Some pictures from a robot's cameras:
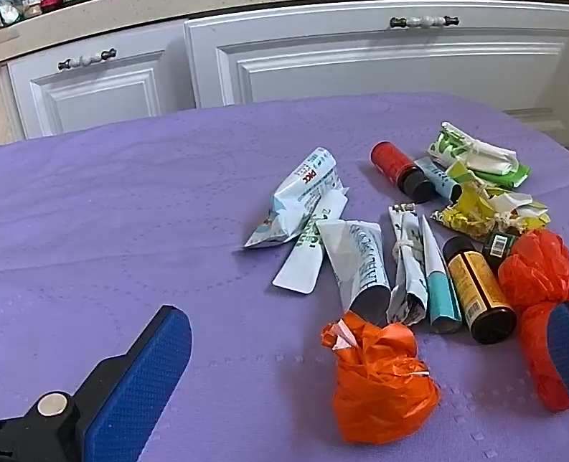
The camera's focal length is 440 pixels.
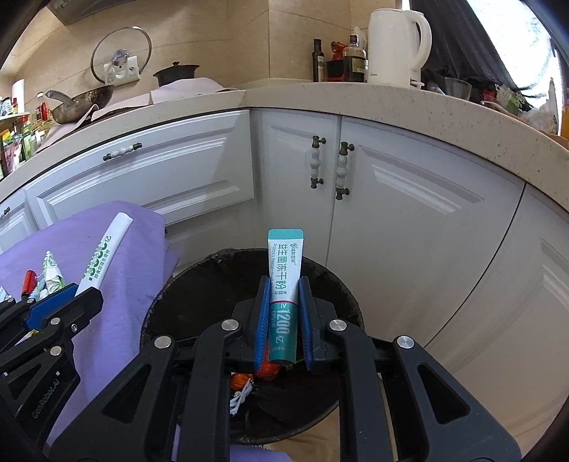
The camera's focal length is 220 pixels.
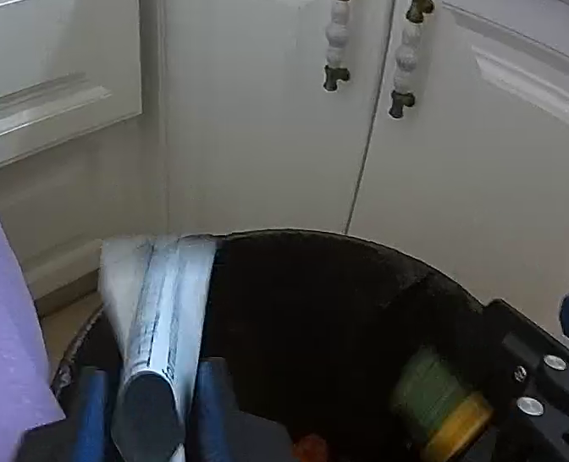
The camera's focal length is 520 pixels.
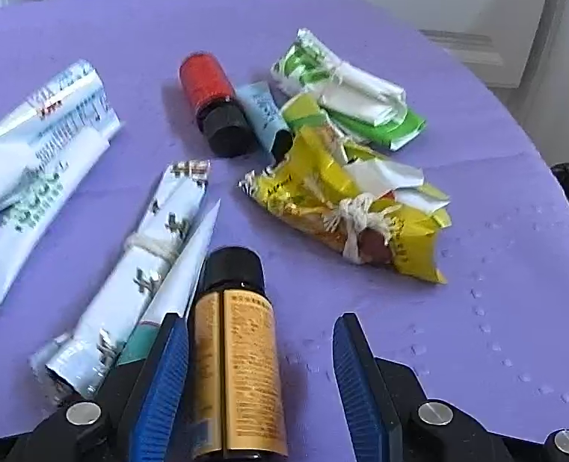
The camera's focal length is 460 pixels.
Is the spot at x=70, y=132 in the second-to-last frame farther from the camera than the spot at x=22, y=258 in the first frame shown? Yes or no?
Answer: yes
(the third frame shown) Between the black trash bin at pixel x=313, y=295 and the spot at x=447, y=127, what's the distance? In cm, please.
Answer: around 21.5 centimeters
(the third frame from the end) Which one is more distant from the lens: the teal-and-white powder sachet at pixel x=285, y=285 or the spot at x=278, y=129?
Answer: the spot at x=278, y=129
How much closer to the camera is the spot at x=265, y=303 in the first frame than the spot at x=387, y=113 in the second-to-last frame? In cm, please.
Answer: 24.8 centimeters
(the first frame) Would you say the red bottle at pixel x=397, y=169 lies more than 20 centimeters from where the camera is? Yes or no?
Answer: yes
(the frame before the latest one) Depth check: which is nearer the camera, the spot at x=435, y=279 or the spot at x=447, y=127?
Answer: the spot at x=435, y=279
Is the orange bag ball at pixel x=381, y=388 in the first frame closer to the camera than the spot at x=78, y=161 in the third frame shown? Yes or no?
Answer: yes
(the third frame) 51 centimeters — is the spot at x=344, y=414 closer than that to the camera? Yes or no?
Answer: yes
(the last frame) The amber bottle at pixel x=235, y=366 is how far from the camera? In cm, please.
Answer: around 11.3 centimeters
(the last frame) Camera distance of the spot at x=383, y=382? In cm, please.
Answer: around 9.0 centimeters
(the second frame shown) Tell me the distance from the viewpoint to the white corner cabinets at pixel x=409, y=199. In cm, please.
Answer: around 31.1 centimeters
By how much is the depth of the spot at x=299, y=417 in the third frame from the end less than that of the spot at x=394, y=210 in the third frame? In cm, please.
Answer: 38.6 centimeters
